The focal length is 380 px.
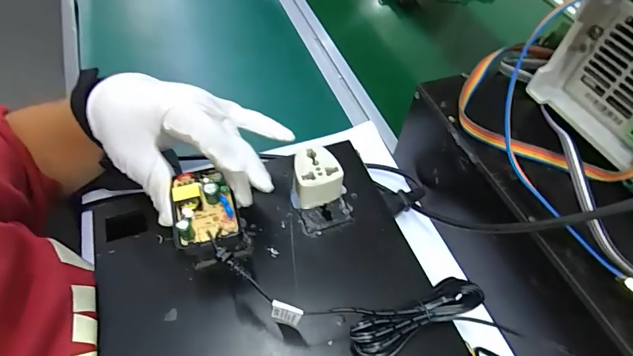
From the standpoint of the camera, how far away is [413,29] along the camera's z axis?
1456mm

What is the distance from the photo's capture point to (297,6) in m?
0.63

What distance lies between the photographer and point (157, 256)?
288 millimetres

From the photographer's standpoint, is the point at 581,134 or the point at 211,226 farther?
the point at 581,134

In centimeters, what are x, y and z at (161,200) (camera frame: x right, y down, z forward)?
(-10.4, 1.5, 25.3)

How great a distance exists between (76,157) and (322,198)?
0.704 ft

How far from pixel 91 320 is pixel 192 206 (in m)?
0.10

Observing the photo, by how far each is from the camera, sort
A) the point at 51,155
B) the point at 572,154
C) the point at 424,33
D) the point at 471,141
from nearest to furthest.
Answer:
the point at 572,154 < the point at 471,141 < the point at 51,155 < the point at 424,33

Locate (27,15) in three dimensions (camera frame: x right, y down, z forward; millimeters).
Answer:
(-585, -329, 765)

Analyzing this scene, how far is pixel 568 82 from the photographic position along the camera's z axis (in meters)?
0.29

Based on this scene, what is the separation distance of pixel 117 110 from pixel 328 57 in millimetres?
351

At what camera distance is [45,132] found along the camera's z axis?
323mm

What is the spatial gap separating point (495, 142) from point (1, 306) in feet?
1.08

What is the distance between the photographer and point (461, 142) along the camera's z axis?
30.0cm

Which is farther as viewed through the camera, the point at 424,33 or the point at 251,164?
the point at 424,33

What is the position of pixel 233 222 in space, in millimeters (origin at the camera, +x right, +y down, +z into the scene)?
(-53, 28, 241)

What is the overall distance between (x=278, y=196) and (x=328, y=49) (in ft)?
1.00

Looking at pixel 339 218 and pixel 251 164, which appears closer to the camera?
pixel 251 164

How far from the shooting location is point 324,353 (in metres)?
0.26

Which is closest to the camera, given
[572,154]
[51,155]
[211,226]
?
[211,226]

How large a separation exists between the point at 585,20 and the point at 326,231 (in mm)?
234

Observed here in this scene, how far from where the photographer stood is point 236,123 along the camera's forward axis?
0.966 ft

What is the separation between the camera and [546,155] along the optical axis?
27.4cm
